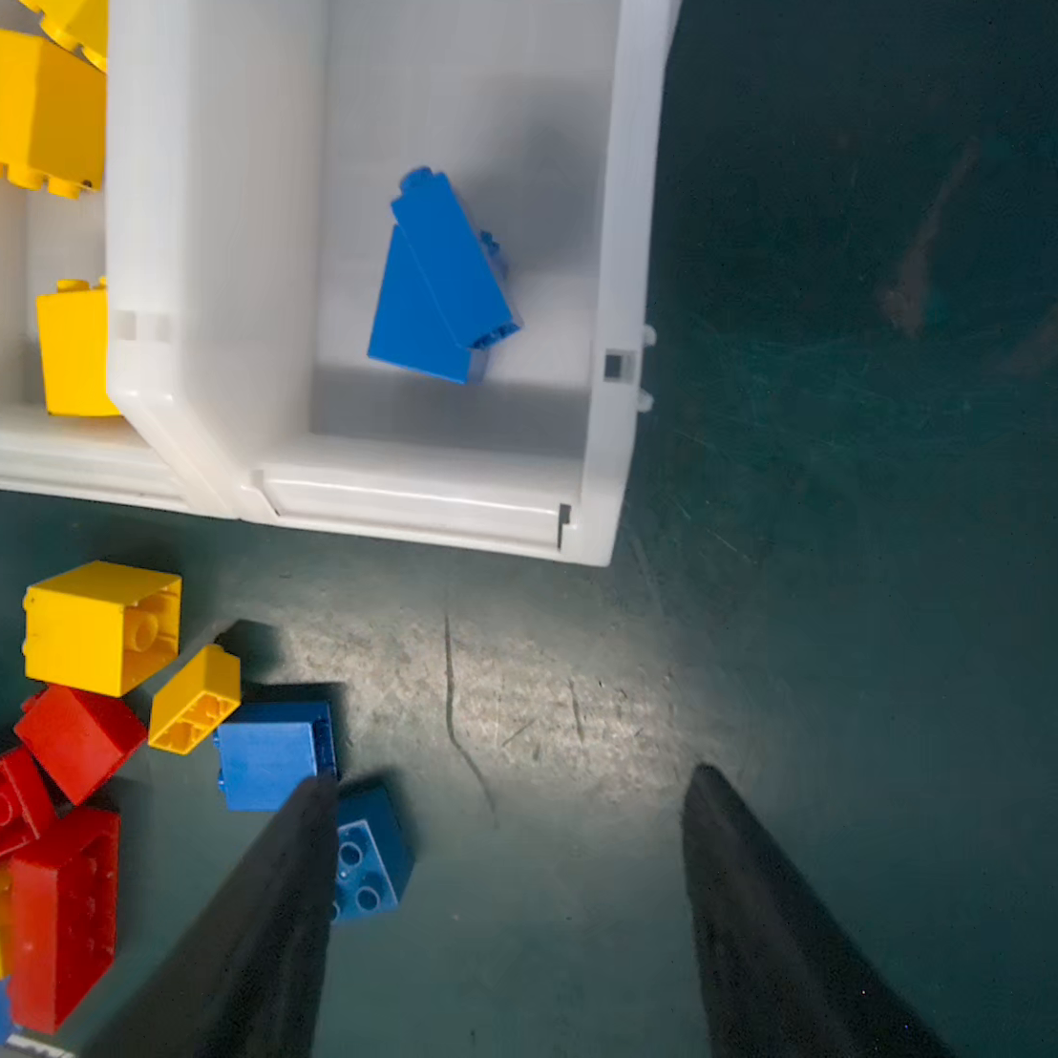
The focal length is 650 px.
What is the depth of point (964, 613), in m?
0.211
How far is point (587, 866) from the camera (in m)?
0.238
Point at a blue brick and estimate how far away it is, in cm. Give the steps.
Pixel: (272, 741)
Opposite edges: (220, 761), (332, 749)
Size in pixels = √((332 − 220)² + (761 − 749)²) = 113 px
True size ≈ 4.2 cm
Distance from the camera = focal length × true size / size in pixels = 650 × 4.2 / 113 = 24.2 cm
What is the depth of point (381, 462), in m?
0.199
